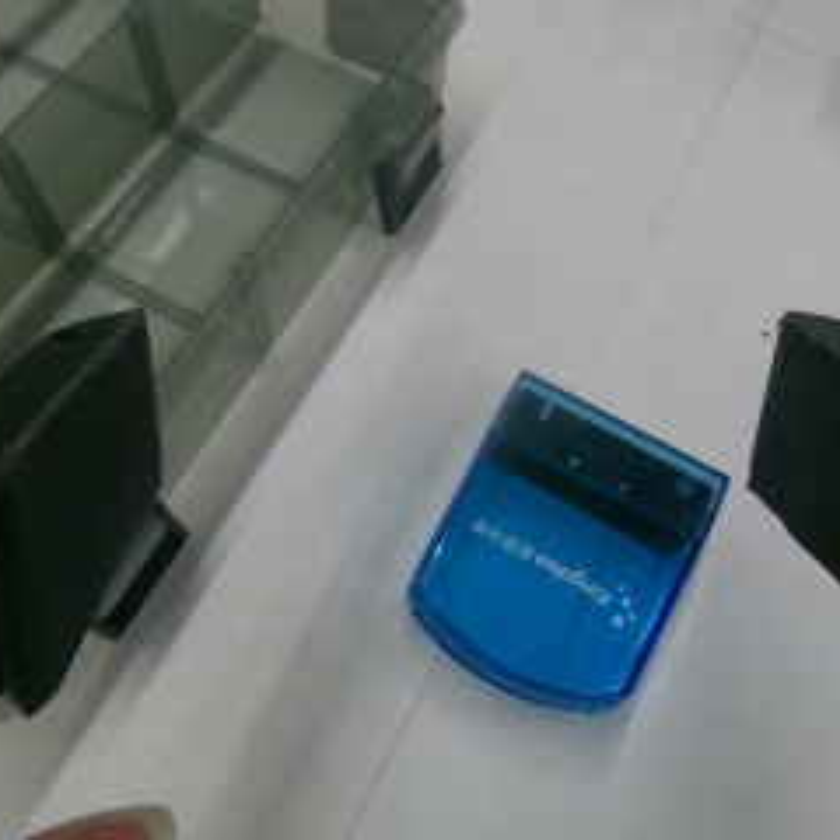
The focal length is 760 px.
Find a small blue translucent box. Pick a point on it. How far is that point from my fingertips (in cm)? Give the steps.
Where the fingertips would meet: at (443, 387), depth: about 10.8 cm
Small blue translucent box: at (572, 533), depth: about 15.4 cm
Ahead = object depth - fingertip depth = 15.4 - 10.8 = 4.6 cm
Right of the fingertips: about 2.8 cm
Down from the fingertips: about 2.8 cm
Total distance = sqrt(ahead^2 + right^2 + down^2) = sqrt(4.6^2 + 2.8^2 + 2.8^2) = 6.1 cm
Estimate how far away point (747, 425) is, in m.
0.189
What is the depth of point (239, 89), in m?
0.222
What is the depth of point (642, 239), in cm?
21.0
